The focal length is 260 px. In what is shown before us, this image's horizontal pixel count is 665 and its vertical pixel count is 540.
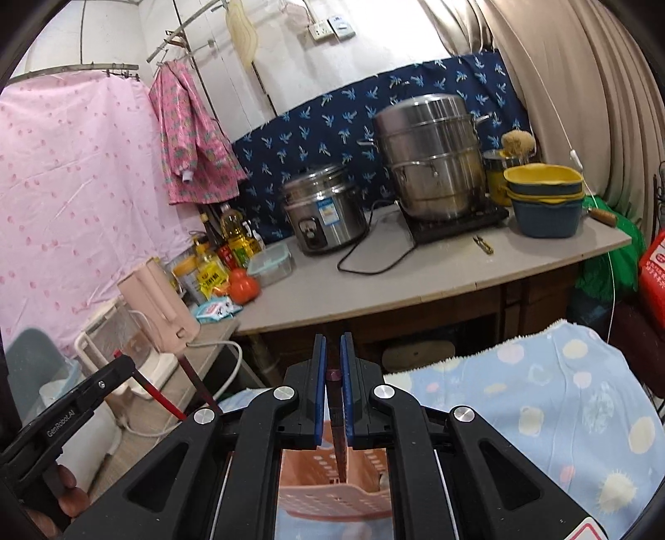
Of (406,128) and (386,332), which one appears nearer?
(406,128)

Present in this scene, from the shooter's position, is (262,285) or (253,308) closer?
(253,308)

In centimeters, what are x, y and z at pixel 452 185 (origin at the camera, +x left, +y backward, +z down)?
(-29.0, -55.7, -23.0)

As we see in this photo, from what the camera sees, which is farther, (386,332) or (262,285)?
(262,285)

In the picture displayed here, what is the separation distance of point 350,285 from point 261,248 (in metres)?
0.518

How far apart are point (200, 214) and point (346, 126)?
0.705 metres

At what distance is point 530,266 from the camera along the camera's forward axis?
1.352 feet

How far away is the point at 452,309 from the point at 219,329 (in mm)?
597

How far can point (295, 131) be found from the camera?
2.874 ft

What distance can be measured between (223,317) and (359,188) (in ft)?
2.336

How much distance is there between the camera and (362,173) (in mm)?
952

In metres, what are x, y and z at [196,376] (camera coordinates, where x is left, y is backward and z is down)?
(0.127, -0.201, 0.090)

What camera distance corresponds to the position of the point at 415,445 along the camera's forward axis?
50 millimetres

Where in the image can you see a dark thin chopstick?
(339, 432)

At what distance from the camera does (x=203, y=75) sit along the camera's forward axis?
2.765 feet

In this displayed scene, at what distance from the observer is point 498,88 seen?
582 mm

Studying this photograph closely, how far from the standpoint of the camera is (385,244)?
74.0 cm

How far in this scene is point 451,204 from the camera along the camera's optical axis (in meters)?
0.589
